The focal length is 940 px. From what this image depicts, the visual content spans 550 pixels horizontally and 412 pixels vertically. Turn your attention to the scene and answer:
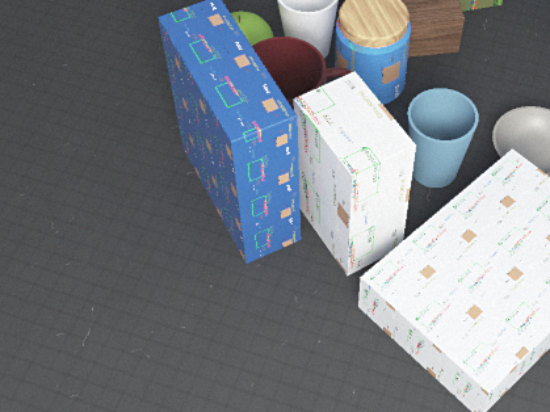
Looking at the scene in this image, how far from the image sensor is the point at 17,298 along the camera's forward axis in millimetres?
925

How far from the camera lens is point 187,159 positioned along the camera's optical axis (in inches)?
39.80

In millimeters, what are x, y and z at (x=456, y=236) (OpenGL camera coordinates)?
(169, -29, -874)

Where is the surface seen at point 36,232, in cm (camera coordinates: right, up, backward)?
(-24.0, -2.7, -96.6)

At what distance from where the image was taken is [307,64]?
0.978 m

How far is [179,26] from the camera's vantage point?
847 mm

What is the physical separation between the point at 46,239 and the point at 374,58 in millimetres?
381

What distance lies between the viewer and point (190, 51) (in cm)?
83.0

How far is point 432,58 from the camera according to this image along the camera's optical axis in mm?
1079

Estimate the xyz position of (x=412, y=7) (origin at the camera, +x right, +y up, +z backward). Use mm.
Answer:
(155, 224, -1048)

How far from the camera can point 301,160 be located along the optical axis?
2.930 ft

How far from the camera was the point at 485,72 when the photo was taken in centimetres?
106.4

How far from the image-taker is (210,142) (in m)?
0.857
